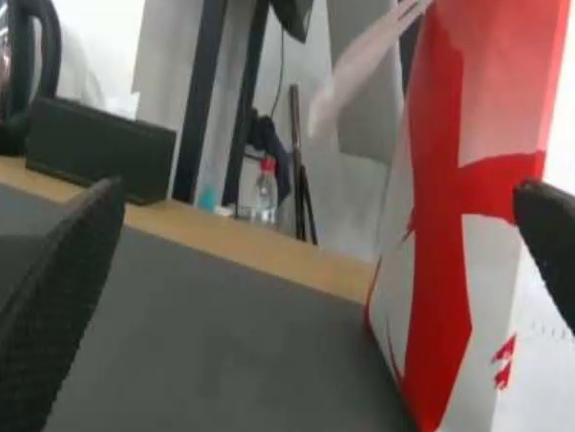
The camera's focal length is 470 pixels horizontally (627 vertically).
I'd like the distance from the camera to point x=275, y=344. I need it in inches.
17.6

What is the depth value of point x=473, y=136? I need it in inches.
12.3

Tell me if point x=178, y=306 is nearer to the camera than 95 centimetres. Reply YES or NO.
YES

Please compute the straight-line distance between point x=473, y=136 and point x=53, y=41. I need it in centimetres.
70.9

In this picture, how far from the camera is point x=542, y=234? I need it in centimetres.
12.4

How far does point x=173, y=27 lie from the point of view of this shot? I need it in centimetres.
97.7

